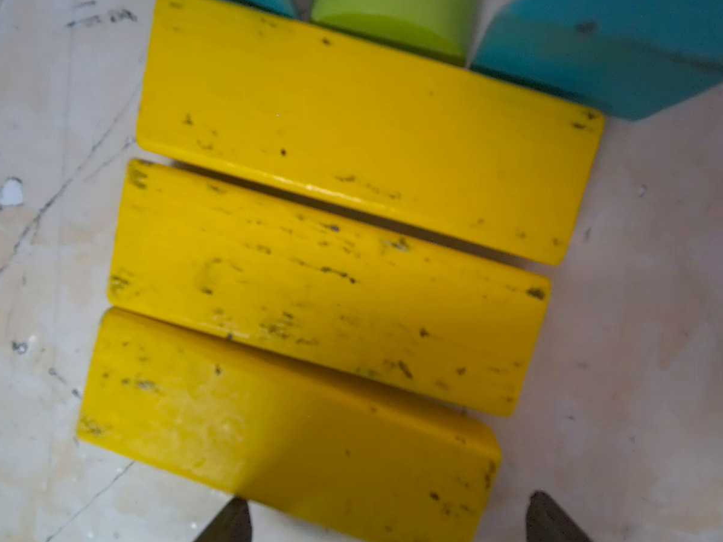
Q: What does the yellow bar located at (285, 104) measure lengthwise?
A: approximately 3.5 inches
